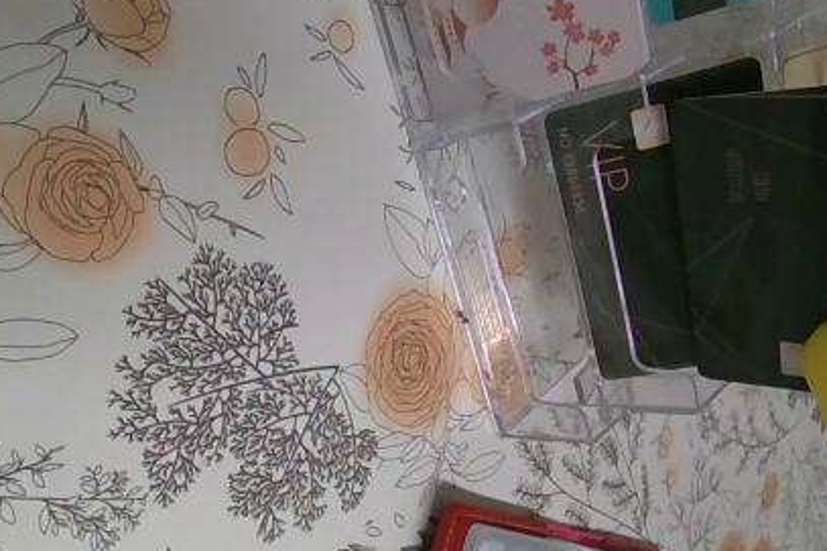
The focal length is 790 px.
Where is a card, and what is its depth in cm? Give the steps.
Pixel: (795, 181)
Edges: (794, 89), (817, 326)
Apparent span = sqrt((817 - 794)^2 + (326 - 89)^2) = 238 px
Actual span: about 6.2 cm
Distance from the camera = focal length * actual span / apparent span = 790 * 6.2 / 238 = 20.6 cm
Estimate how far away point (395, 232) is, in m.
0.22
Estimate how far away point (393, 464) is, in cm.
22.6
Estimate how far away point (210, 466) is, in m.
0.18
